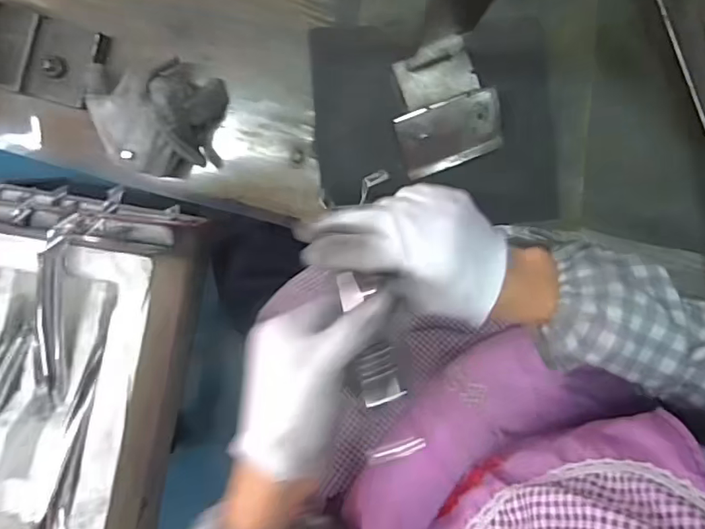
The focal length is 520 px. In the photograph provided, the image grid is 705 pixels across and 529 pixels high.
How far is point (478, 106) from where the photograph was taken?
1.291 feet

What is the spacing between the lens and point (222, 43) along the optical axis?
1.435 feet

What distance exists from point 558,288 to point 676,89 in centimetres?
23.5

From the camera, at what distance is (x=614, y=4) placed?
0.42 m

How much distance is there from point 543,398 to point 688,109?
0.937ft

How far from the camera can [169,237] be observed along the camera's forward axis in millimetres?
555

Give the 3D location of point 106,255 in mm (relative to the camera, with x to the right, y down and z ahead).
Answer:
(-184, -11, 431)

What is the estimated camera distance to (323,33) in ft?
1.41

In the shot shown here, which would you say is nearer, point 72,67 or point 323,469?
point 323,469

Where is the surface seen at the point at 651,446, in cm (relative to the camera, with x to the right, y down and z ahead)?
(16.3, 9.8, 27.5)

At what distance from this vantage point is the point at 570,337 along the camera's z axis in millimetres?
336

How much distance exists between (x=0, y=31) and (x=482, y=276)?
1.316ft

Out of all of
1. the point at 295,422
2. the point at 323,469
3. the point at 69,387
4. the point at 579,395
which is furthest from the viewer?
the point at 69,387

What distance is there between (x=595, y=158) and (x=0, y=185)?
2.306ft

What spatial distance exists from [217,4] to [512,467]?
418 mm

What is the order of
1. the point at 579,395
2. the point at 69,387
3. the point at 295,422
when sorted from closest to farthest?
the point at 295,422 < the point at 579,395 < the point at 69,387

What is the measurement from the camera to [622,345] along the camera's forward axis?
1.061ft

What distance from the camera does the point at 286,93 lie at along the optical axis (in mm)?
439

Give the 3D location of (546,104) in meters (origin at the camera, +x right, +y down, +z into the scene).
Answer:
(0.177, -0.145, 0.434)

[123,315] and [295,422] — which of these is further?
[123,315]

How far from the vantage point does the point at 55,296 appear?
42.0 cm

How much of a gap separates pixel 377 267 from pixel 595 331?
15.3cm

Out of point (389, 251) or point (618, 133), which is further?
point (618, 133)
